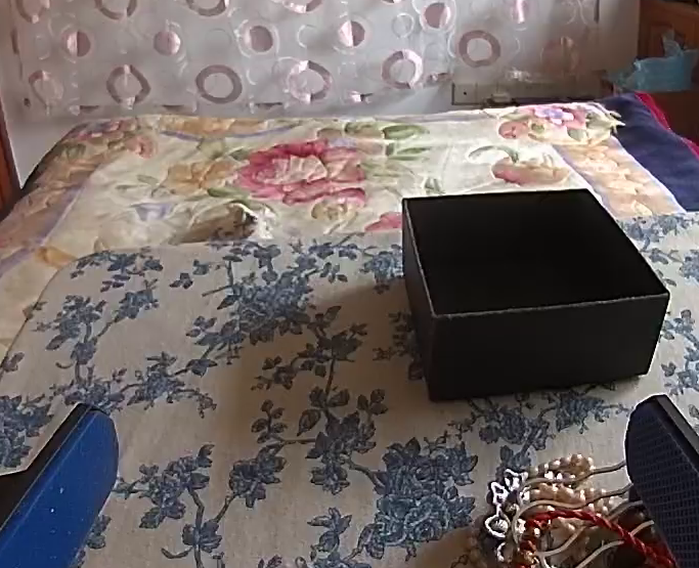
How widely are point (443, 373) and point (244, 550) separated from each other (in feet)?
0.430

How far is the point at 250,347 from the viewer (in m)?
0.373

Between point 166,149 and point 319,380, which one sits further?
point 166,149

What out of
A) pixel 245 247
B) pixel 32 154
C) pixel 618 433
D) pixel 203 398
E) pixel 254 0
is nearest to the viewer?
pixel 618 433

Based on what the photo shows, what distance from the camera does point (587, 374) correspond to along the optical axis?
321mm

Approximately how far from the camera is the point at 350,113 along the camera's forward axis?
7.337 ft

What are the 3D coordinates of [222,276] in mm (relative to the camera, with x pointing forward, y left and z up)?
(438, 89, 4)

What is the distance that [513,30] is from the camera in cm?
208.0

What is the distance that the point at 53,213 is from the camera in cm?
104.7

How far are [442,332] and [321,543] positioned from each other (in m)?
0.114

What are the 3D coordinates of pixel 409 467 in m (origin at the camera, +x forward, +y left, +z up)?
(0.293, -0.028, -0.088)

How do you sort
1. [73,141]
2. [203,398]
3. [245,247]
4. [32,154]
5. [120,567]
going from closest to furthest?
[120,567], [203,398], [245,247], [73,141], [32,154]

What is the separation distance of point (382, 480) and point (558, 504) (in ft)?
0.271

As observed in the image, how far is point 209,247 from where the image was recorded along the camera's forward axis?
18.73 inches

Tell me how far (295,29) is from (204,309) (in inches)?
73.65

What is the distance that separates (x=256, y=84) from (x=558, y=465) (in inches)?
81.39

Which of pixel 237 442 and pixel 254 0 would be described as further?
pixel 254 0

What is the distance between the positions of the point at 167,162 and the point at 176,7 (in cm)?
95.8

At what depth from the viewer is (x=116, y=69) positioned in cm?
205.5

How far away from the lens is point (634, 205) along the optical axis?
3.620 ft

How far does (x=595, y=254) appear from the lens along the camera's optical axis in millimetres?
385

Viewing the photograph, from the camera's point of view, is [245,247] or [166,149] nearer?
[245,247]

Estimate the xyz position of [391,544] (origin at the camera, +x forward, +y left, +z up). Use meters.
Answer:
(0.256, -0.017, -0.113)
